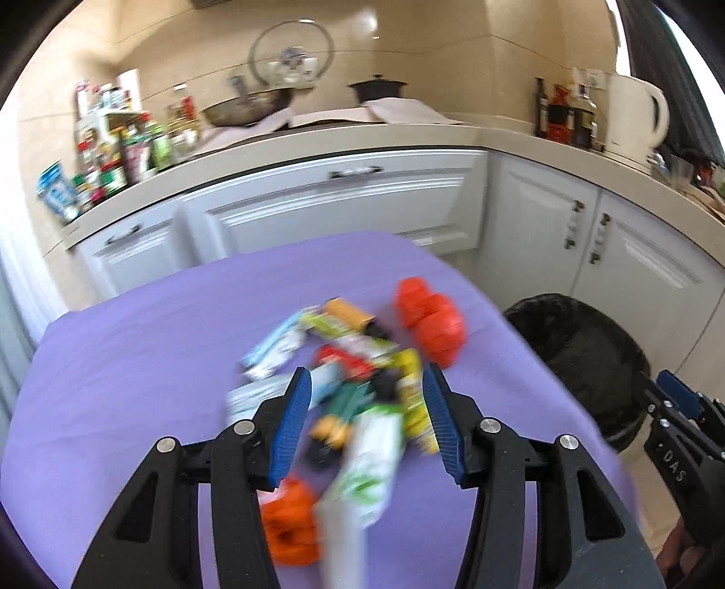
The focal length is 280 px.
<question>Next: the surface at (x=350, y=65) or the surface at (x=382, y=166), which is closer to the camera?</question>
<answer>The surface at (x=382, y=166)</answer>
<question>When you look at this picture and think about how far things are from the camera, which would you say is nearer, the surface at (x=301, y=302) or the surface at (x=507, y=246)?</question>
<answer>The surface at (x=301, y=302)</answer>
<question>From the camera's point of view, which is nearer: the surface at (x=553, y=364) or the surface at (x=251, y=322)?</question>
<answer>The surface at (x=251, y=322)</answer>
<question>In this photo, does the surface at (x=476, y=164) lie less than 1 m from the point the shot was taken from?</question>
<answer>Yes</answer>
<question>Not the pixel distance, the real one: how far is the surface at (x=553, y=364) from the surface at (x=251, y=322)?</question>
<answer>0.484 m</answer>
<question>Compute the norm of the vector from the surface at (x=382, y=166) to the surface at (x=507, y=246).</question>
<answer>0.429 m</answer>
